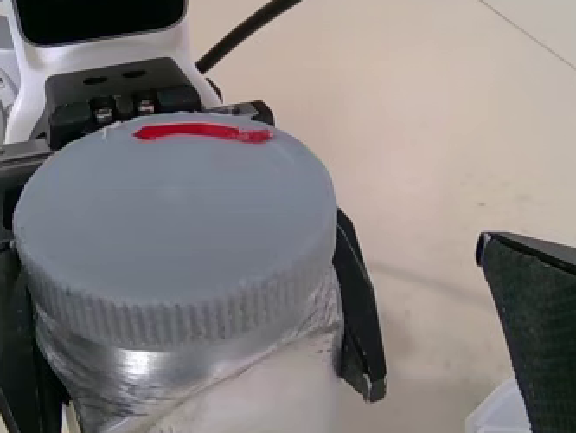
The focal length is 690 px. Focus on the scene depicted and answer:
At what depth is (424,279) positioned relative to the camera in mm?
314

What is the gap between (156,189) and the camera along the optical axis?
0.102 m

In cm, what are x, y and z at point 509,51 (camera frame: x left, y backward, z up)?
(-14.6, -47.2, 11.1)

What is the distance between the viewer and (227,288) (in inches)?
3.37

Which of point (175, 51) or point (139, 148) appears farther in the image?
point (175, 51)

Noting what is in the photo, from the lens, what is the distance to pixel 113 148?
4.48 inches

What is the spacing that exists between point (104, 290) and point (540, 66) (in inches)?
16.67

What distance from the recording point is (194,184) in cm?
10.3

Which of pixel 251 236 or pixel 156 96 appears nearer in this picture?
pixel 251 236

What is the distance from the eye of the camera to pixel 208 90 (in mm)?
188

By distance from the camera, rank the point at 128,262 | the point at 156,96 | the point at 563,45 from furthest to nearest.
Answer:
the point at 563,45 → the point at 156,96 → the point at 128,262

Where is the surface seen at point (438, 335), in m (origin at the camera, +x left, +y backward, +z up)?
(-0.060, -0.289, -0.048)

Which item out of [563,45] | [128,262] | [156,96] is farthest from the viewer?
[563,45]

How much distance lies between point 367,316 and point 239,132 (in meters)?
0.047

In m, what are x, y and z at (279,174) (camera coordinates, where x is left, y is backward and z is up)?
(0.002, -0.106, 0.007)

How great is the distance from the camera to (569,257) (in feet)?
0.293

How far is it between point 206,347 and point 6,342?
1.75 inches

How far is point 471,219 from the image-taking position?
343 mm

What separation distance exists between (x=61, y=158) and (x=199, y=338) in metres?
0.045

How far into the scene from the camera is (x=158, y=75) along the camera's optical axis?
0.174m

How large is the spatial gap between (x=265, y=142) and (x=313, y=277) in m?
0.028

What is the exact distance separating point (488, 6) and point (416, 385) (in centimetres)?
35.7

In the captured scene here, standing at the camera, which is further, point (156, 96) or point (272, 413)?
point (156, 96)
